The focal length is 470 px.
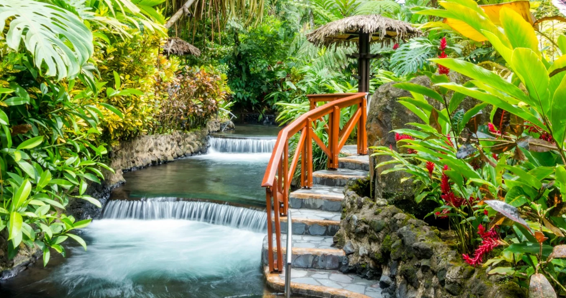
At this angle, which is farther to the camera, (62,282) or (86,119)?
(62,282)

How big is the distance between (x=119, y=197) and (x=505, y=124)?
558cm

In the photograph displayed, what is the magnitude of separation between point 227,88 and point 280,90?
449 centimetres

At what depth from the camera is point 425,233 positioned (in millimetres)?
3235

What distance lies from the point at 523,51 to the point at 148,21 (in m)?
3.03

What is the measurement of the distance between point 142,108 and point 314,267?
12.6 feet

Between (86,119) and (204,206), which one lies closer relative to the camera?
(86,119)

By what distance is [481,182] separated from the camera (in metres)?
2.09

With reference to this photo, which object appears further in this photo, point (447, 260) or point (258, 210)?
point (258, 210)

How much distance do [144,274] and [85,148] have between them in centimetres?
135

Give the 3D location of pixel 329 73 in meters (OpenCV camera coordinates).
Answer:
(1.10, -1.78, 11.13)

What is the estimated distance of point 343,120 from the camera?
7598 millimetres

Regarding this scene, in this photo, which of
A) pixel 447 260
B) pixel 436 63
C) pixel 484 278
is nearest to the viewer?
pixel 436 63

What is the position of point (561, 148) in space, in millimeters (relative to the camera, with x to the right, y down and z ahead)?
(801, -2, 1337)

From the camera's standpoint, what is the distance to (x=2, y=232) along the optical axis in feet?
13.3

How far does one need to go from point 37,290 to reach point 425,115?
3606mm

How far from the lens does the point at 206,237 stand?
5.71m

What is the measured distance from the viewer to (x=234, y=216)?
601 centimetres

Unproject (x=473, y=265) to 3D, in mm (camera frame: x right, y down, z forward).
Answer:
(1016, 620, 2479)

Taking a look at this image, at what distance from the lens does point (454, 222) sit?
2.88 m

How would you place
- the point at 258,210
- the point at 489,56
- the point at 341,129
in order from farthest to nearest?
the point at 341,129, the point at 258,210, the point at 489,56

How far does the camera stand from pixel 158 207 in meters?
6.42

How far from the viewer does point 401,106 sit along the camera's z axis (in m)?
4.23
